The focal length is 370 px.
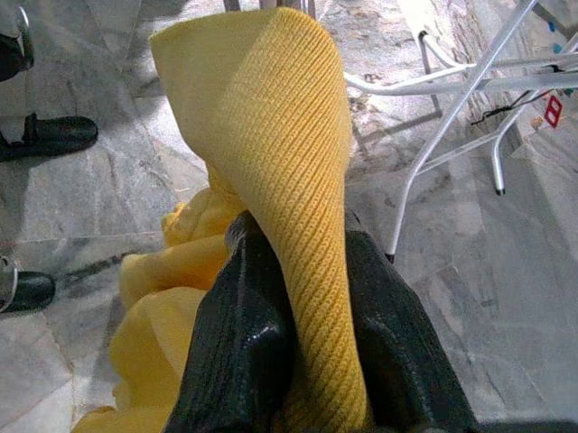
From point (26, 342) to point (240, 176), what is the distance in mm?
779

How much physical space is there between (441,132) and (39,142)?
32.25 inches

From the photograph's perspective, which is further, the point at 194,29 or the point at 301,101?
the point at 194,29

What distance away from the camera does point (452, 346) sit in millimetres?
1021

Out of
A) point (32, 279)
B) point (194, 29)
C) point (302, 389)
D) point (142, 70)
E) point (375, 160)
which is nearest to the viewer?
point (302, 389)

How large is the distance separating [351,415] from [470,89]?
798 mm

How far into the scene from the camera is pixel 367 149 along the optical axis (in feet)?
3.423

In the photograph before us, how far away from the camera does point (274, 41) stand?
74 mm

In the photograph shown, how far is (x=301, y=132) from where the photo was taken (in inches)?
2.64

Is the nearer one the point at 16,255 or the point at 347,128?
the point at 347,128

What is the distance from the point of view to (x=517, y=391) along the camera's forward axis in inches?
42.79

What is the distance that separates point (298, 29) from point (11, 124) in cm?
83.0

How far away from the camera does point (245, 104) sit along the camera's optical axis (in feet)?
0.240

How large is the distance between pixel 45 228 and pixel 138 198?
177 mm

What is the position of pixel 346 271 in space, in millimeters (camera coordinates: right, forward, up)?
(10, 60, -10)

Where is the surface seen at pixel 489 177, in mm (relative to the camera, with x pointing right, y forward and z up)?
(681, 1228, 119)

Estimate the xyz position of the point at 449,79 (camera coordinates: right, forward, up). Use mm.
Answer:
(491, 1109, 405)

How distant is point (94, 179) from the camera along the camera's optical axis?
74.3cm

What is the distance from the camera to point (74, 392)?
667 mm

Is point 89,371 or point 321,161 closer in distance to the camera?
point 321,161

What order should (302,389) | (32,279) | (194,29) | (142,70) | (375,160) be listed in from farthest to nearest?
(375,160) → (142,70) → (32,279) → (194,29) → (302,389)

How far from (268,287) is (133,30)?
0.956m

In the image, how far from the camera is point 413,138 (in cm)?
112.6
